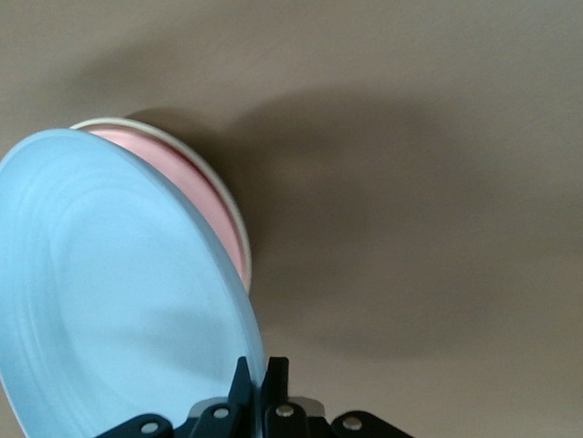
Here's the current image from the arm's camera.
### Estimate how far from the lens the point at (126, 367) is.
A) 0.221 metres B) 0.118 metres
A

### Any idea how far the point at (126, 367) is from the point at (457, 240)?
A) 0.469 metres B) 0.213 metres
B

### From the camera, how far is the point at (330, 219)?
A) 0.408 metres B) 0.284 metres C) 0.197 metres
B

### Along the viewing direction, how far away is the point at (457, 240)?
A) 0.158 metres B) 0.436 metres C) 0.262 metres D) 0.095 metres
C

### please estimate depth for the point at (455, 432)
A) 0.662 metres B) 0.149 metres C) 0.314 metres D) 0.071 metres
C

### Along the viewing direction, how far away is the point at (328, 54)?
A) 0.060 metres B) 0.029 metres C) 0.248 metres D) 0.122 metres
C

